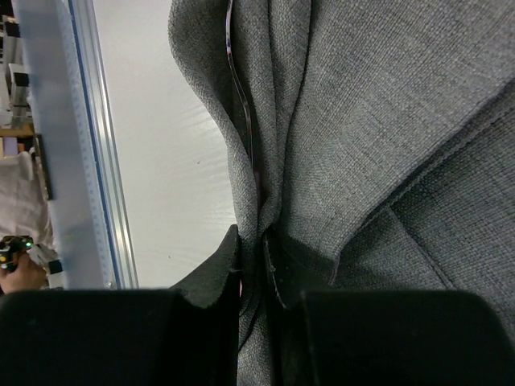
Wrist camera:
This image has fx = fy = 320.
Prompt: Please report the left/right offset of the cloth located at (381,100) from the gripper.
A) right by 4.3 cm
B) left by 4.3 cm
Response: A) right by 4.3 cm

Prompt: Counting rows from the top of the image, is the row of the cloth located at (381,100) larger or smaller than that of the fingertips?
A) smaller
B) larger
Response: A) smaller

